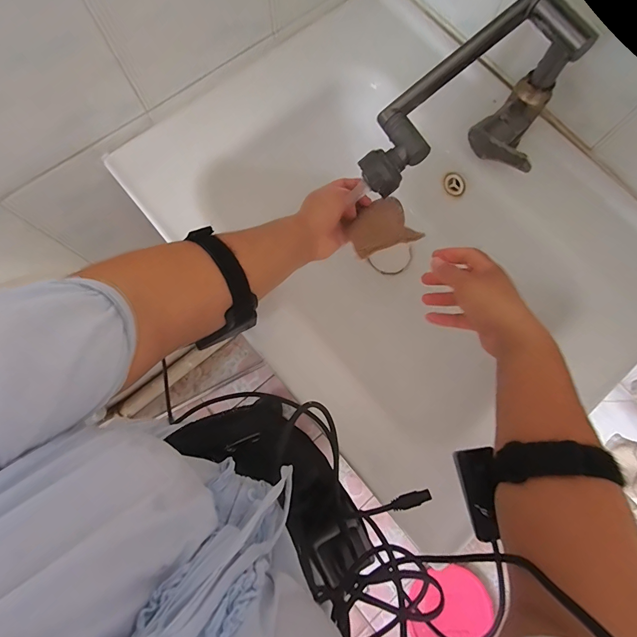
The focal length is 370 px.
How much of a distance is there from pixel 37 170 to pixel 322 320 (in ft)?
1.23

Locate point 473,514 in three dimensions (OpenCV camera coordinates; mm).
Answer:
(132, 165, 314)

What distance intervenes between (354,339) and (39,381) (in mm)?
351

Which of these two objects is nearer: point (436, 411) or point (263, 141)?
point (436, 411)

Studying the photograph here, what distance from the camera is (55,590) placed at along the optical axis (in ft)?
0.47

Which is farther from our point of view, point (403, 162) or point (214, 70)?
point (214, 70)

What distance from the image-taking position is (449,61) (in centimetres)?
37.0

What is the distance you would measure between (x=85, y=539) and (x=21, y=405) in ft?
0.23

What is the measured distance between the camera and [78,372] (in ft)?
0.68

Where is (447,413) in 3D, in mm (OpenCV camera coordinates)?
(151, 111, 434)

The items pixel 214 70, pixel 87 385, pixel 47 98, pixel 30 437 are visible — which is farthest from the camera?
pixel 214 70

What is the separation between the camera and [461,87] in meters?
0.50

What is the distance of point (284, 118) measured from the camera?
1.628 feet

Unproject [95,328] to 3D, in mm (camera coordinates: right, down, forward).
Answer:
(-132, 6, 223)

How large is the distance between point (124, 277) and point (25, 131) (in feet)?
0.87

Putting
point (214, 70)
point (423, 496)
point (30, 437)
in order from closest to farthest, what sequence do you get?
point (30, 437) < point (423, 496) < point (214, 70)

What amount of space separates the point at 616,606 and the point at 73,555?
0.26m

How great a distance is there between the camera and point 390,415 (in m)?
0.46

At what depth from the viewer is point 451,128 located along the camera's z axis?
519mm

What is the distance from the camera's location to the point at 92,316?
0.23 metres

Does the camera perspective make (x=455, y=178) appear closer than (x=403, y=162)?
No

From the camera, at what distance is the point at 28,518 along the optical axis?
0.16m

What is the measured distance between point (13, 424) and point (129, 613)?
0.10m
